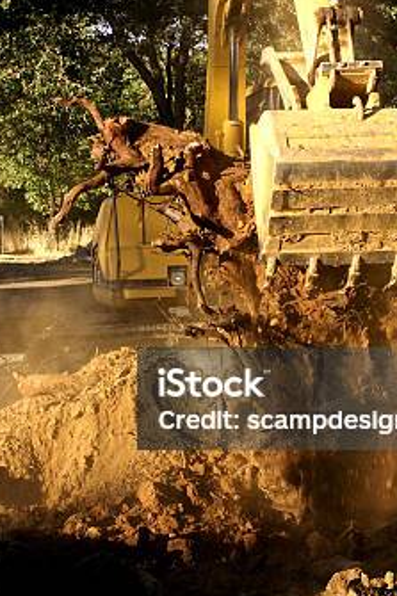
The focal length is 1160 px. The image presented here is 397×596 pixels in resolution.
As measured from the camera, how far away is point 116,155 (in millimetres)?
7571

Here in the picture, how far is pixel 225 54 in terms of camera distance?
10276mm

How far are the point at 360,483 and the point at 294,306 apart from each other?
4.07 ft

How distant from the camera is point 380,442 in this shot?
7.30 metres

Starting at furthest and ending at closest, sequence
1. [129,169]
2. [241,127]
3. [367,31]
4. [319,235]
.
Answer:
[367,31] > [241,127] > [129,169] > [319,235]

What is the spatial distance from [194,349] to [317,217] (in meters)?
1.89

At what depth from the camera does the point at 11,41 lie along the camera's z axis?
1821cm

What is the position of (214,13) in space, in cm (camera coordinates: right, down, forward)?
(14, -251, 1010)

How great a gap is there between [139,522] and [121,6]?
44.1 ft

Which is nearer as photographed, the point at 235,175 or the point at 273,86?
the point at 235,175

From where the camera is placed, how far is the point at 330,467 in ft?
24.0

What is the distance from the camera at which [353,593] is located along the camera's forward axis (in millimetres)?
5049

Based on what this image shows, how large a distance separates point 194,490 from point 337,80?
2.68m

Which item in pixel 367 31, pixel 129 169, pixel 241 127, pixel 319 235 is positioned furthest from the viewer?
pixel 367 31

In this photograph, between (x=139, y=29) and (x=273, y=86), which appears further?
(x=139, y=29)

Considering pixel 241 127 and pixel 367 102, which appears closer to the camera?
pixel 367 102

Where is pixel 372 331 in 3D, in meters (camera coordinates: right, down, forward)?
(1.06, 0.20, 7.05)

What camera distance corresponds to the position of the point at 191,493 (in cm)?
732

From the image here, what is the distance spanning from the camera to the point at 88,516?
6.94 meters

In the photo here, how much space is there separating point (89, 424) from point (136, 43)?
1245 cm

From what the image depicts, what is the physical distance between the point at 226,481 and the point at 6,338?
4.50 metres

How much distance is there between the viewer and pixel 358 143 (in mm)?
6354

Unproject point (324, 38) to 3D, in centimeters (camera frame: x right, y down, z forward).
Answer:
(78, -161, 711)
